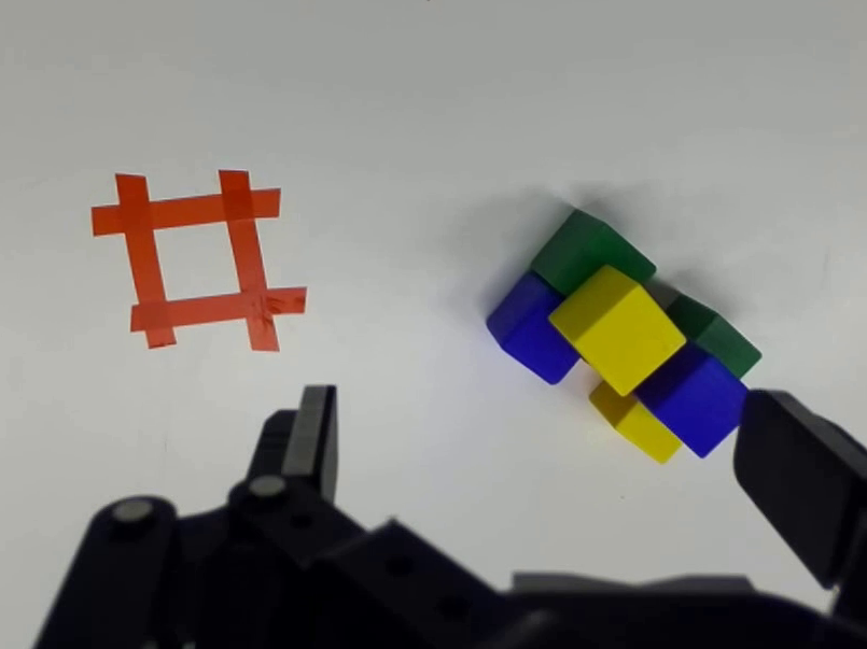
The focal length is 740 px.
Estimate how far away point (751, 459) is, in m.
0.158
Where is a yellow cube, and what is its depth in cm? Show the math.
Position in the image: (610, 319)
Opposite edges: (580, 286), (655, 368)
Span in pixels = sqrt((655 - 580)^2 + (368 - 286)^2) = 111 px
True span: about 6.5 cm
Distance from the camera = focal length * true span / span in pixels = 740 * 6.5 / 111 = 43.3 cm
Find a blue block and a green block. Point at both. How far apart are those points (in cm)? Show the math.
Blue block: at (528, 337), depth: about 46.6 cm
Green block: at (586, 245), depth: about 45.3 cm
Gap across the image: about 6.6 cm
Depth gap = 46.6 - 45.3 = 1.3 cm
Distance = sqrt(gap across the image^2 + depth gap^2) = sqrt(6.6^2 + 1.3^2) = 6.7 cm
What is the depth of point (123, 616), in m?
0.086
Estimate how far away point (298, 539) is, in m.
0.103
